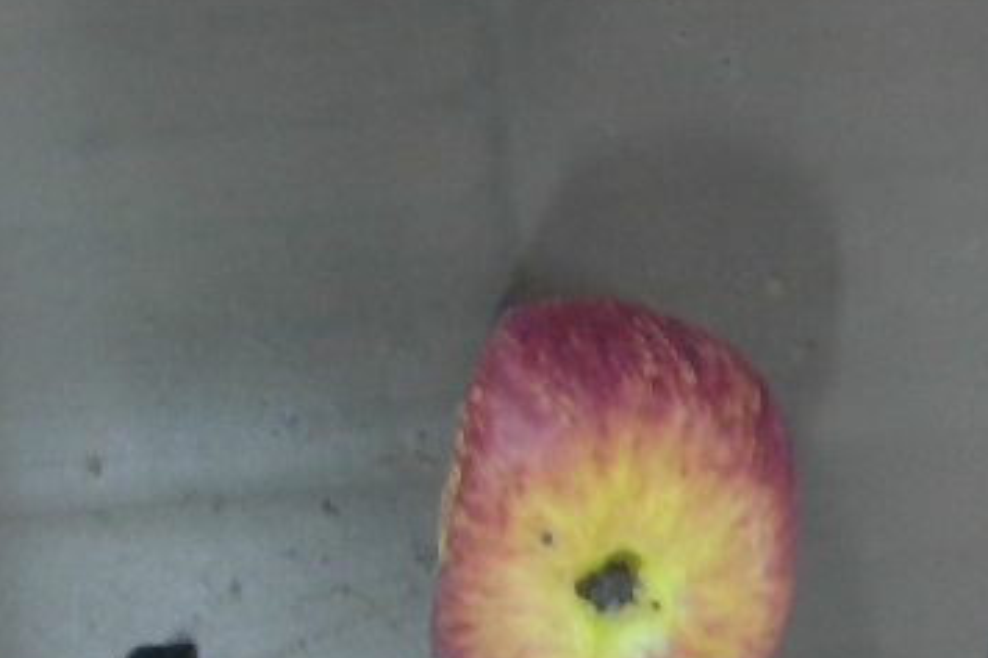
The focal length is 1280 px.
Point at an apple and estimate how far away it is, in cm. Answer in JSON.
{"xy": [617, 495], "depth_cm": 18.9}
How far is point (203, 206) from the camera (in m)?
0.239
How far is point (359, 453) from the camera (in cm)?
24.6
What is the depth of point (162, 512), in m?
0.248
